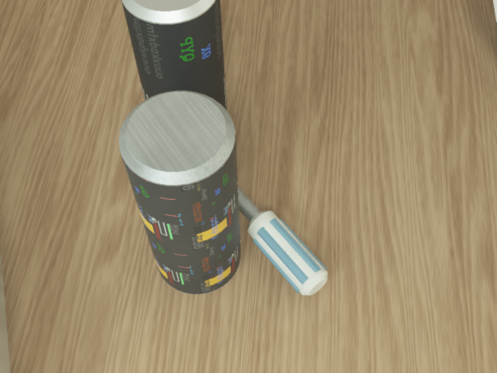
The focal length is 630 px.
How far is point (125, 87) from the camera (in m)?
0.471
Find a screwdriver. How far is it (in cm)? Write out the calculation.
Location: (283, 248)
Edge pixels: (262, 252), (289, 228)
Apparent size = sqrt((289 - 262)**2 + (252 - 228)**2) = 36 px
Actual size ~ 2.2 cm
Distance from the camera = focal length * actual size / apparent size = 630 * 2.2 / 36 = 38.5 cm
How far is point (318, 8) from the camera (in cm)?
51.3
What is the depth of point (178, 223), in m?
0.303
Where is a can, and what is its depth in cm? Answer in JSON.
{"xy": [185, 186], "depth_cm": 27.5}
